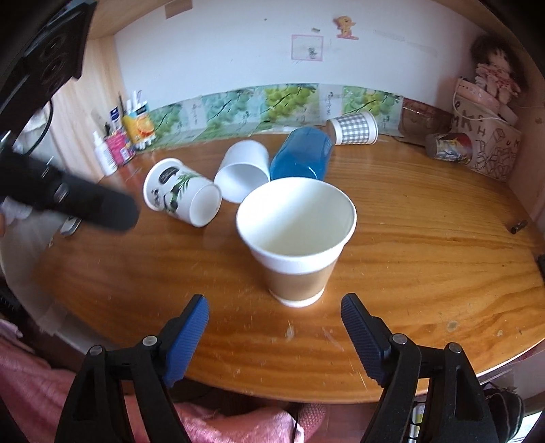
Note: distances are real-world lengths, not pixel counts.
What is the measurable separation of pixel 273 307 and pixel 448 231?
238 millimetres

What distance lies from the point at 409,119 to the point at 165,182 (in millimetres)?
566

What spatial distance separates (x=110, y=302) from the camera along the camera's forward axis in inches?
6.90

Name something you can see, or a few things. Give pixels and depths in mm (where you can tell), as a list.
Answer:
- checked cup (354,128): 320 mm
- panda cup (181,192): 203 mm
- wooden table (426,245): 195 mm
- blue cup (303,158): 229 mm
- tipped can (448,146)
- doll (498,79)

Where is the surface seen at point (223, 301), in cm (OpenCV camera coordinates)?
(-4.5, 5.4, 17.5)

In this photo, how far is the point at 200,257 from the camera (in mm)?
210

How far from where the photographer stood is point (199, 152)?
1.290 feet

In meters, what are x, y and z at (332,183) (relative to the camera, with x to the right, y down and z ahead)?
(0.079, -0.078, 0.276)

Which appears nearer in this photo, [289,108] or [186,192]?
[186,192]

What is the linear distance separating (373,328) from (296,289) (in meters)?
0.065

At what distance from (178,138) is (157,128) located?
12.9cm

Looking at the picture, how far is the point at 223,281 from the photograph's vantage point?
0.619 ft

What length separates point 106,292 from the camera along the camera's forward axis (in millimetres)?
184

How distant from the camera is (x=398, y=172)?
0.294 metres

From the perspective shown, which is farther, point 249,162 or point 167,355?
point 249,162

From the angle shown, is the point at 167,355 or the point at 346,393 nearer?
the point at 167,355

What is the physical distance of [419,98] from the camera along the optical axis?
1.122 feet

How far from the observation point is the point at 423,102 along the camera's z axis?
0.345m
